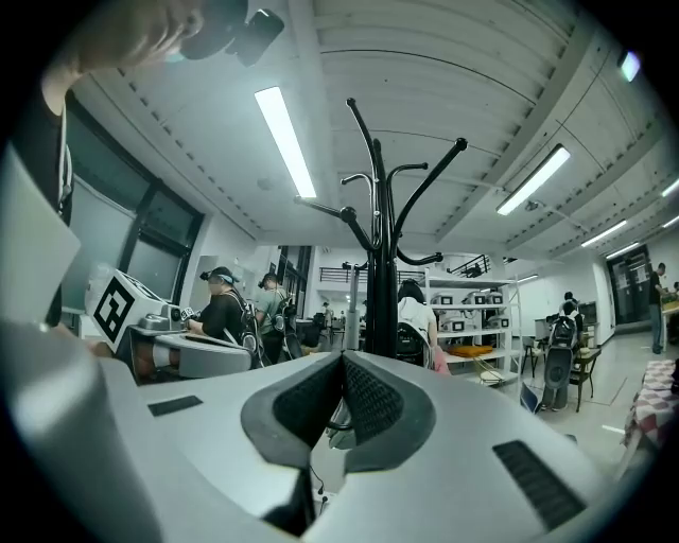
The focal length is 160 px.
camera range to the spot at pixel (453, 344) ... 262.5 centimetres
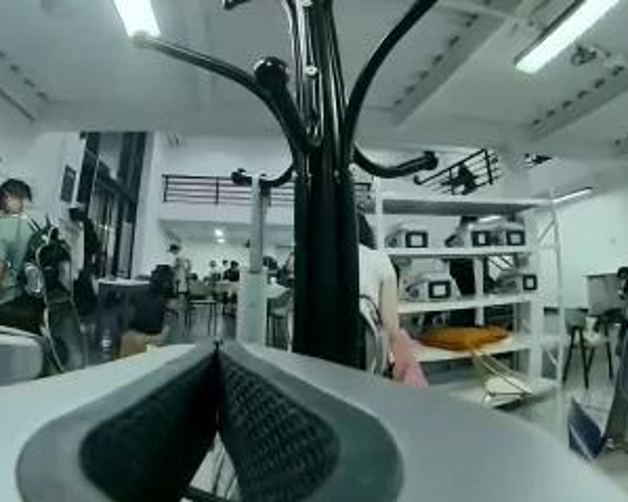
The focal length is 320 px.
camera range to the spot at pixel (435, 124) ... 325.0 centimetres
